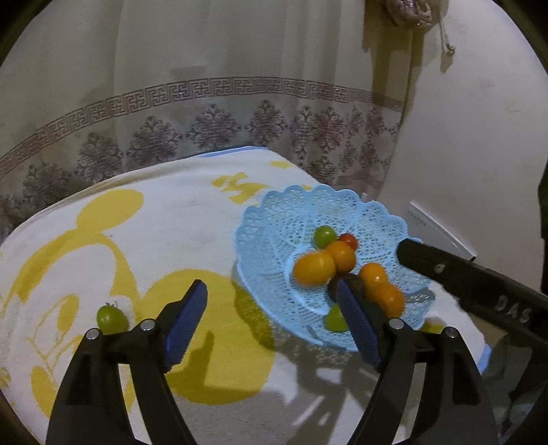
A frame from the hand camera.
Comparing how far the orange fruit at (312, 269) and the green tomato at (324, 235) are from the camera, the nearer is the orange fruit.
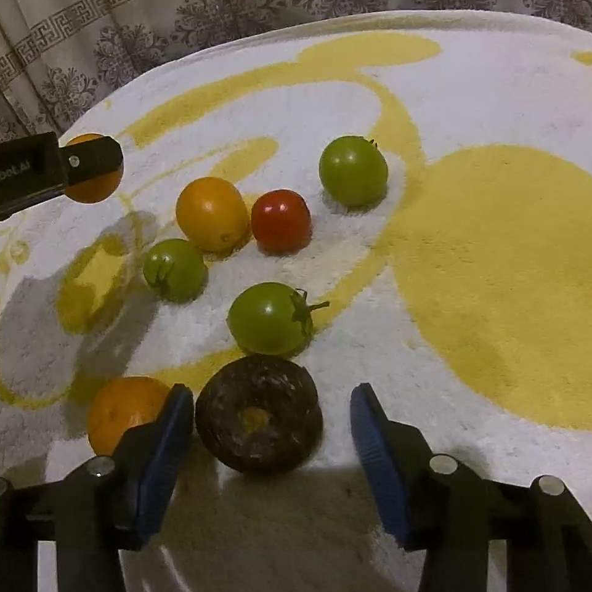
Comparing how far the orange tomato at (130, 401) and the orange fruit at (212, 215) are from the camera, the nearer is the orange tomato.
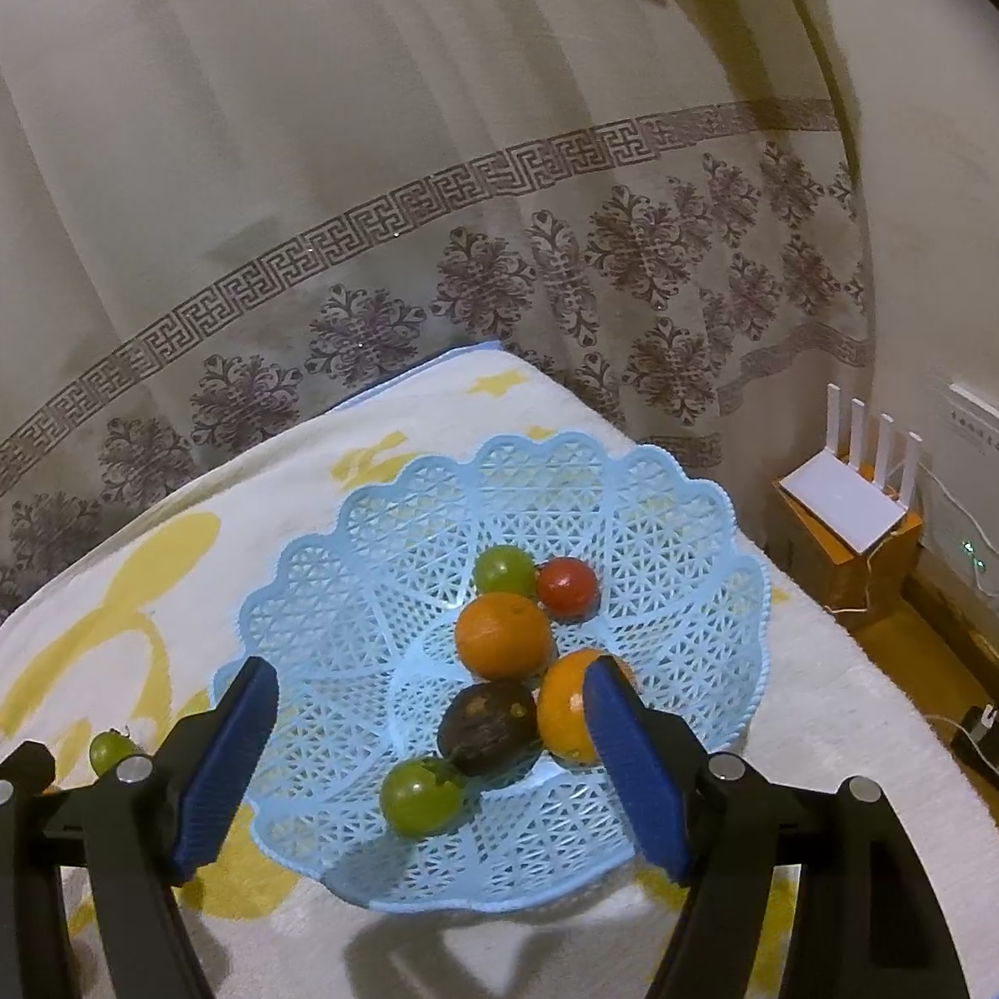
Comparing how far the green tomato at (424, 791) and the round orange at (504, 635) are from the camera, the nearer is the green tomato.
